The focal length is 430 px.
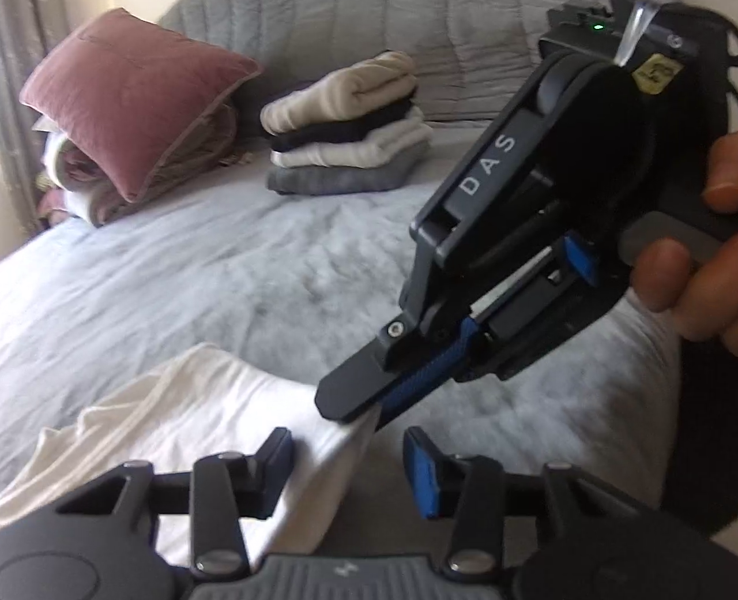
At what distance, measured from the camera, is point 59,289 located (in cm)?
54.0

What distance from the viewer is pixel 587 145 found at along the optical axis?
0.105 metres

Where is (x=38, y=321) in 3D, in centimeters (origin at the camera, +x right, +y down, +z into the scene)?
(-43.5, 2.0, 44.6)

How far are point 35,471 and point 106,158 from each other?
81.5 cm

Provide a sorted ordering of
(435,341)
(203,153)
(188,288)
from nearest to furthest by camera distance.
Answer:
(435,341), (188,288), (203,153)

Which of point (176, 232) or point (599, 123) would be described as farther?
point (176, 232)

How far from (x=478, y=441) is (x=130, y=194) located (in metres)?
0.922

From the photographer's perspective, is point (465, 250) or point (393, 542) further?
point (393, 542)

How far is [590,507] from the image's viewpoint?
7.6cm

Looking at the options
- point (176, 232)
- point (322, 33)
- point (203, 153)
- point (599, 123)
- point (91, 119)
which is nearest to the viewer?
point (599, 123)

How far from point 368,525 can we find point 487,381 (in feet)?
0.302

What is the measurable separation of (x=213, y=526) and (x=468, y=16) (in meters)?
0.853

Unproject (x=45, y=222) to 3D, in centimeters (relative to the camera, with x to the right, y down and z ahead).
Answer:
(-175.1, -46.5, 183.9)

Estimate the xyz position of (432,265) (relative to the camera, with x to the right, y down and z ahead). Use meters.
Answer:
(0.018, -0.010, 0.120)

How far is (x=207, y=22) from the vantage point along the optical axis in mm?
1124

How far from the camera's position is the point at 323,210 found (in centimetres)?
51.3

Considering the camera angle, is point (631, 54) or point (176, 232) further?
point (176, 232)

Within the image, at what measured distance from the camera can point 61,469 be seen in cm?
19.4

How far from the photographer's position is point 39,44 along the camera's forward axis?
1.604 metres

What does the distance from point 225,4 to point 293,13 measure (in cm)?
33.8

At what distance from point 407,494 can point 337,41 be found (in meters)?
0.952

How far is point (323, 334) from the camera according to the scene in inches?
10.68

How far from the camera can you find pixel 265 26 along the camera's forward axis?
98.1 centimetres
